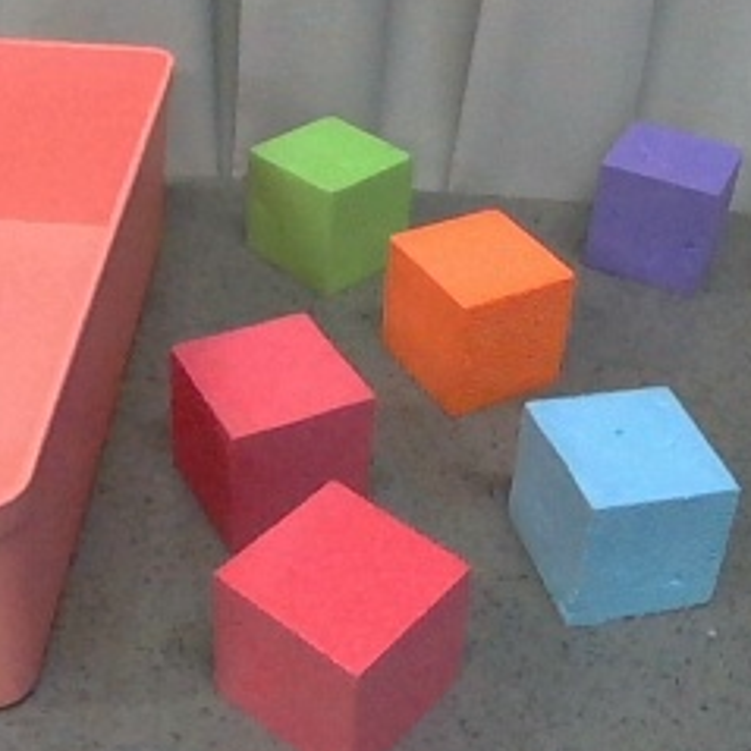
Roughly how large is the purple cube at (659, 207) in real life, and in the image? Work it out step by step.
True size: about 7.8 cm
Opposite edges: (641, 279), (679, 133)
Size in the image = sqrt((679 - 641)^2 + (279 - 133)^2) = 151 px
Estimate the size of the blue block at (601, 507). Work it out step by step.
True size: about 8.7 cm
Opposite edges: (514, 518), (735, 492)
Size in the image = sqrt((735 - 514)^2 + (518 - 492)^2) = 223 px
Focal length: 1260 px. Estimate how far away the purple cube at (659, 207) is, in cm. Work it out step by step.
Depth = focal length * true size / size in the image = 1260 * 7.8 / 151 = 65.1 cm
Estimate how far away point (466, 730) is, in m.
0.421
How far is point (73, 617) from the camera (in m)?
0.452
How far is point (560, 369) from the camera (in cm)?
59.7
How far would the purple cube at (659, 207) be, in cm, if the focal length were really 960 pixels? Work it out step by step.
Depth = focal length * true size / size in the image = 960 * 7.8 / 151 = 49.6 cm
